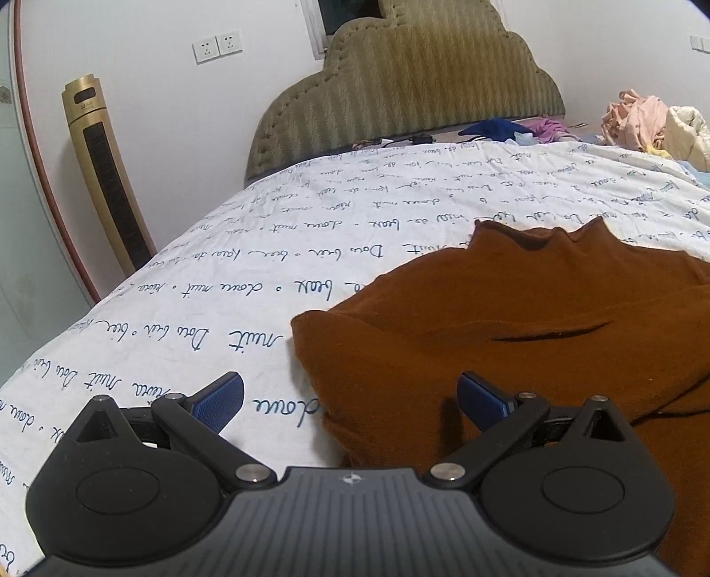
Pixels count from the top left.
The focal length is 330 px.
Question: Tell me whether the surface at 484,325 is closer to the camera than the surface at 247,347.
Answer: yes

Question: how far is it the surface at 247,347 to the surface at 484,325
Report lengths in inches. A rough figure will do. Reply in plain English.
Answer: Roughly 7 inches.

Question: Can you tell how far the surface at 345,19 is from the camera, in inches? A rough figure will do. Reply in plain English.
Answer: I'd estimate 42 inches.

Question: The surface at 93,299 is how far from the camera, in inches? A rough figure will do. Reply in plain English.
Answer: Around 40 inches.

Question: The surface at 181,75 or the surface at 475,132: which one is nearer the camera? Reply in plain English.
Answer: The surface at 181,75, it seems.

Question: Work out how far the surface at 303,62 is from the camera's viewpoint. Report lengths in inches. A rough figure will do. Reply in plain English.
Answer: 41 inches, roughly.

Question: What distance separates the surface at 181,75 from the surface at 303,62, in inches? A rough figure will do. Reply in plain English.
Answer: Roughly 18 inches in a straight line.

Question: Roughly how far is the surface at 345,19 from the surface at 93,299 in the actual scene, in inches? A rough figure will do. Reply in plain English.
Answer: Just about 61 inches.

